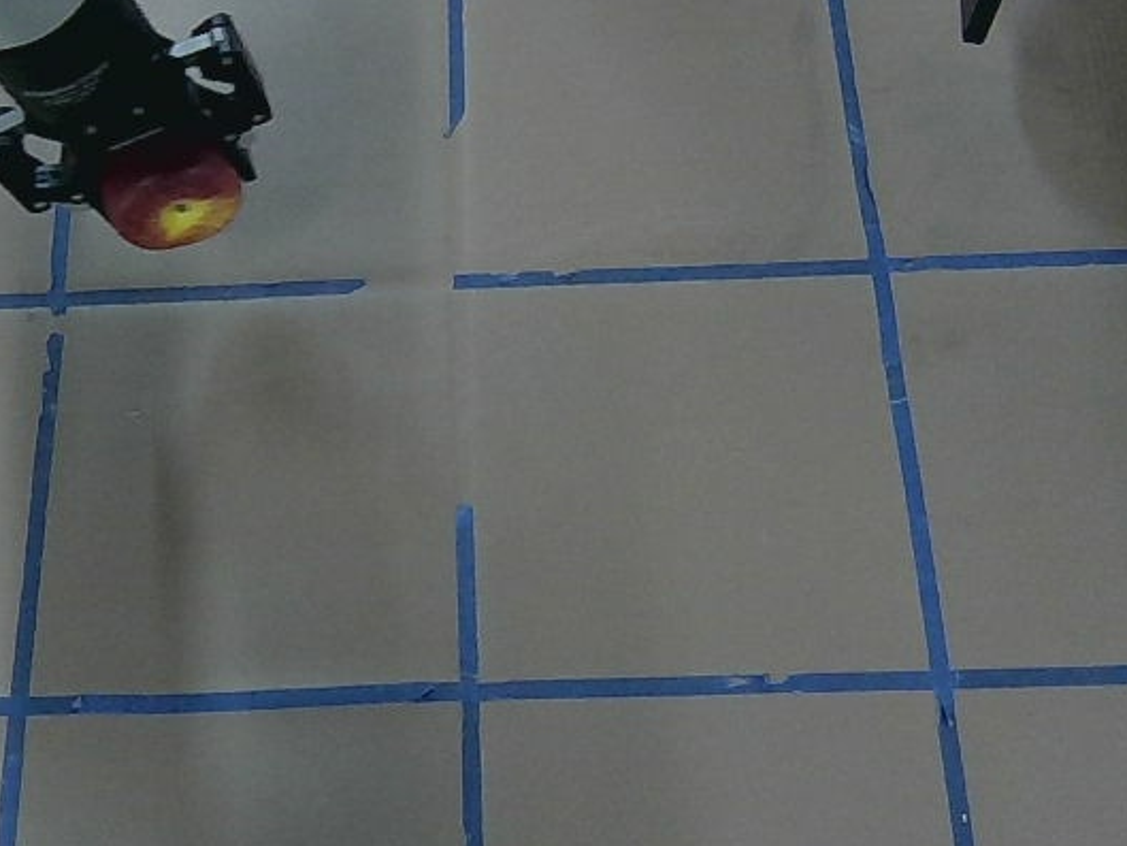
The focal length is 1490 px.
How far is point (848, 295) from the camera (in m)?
0.87
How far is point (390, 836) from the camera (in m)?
0.76
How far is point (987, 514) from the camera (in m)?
0.81
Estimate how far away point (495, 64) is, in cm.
94.5
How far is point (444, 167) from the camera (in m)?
0.91
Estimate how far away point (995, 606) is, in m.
0.79
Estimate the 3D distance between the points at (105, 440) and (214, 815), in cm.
21.9
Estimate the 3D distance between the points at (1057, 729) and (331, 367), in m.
0.43
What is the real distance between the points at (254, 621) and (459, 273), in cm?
23.4
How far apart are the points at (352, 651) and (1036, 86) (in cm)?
53.6
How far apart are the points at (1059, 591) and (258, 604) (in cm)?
42.9
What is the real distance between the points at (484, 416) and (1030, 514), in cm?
30.1
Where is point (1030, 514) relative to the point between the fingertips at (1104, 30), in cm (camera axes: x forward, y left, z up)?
27.4, -8.4, -21.2
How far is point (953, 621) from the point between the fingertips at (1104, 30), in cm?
37.0
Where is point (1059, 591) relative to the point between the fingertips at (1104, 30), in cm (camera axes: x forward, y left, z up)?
26.0, -9.4, -25.1
